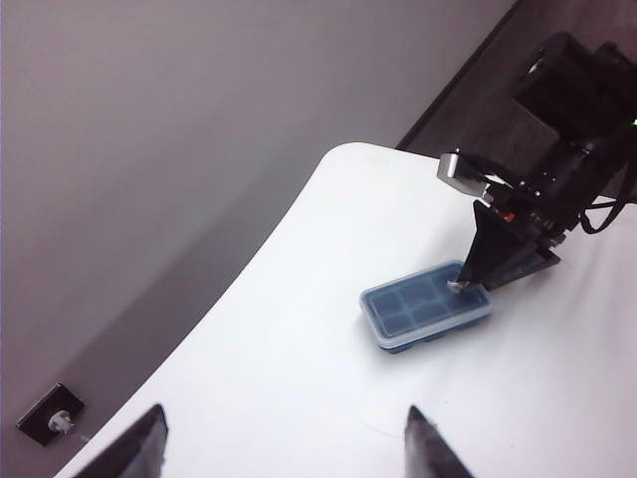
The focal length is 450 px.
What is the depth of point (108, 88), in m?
0.679
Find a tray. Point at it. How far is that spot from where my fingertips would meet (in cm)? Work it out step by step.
Where the fingertips would meet: at (282, 421), depth ≈ 9.5 cm
Tray: at (426, 315), depth ≈ 42.7 cm
Forward = object depth - fingertip depth = 42.7 - 9.5 = 33.2 cm
Right of the fingertips ≈ 10.3 cm
Down from the fingertips ≈ 3.3 cm
Straight-line distance = sqrt(forward^2 + right^2 + down^2) = sqrt(33.2^2 + 10.3^2 + 3.3^2) = 34.9 cm
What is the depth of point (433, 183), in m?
0.600
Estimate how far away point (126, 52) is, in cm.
68.5
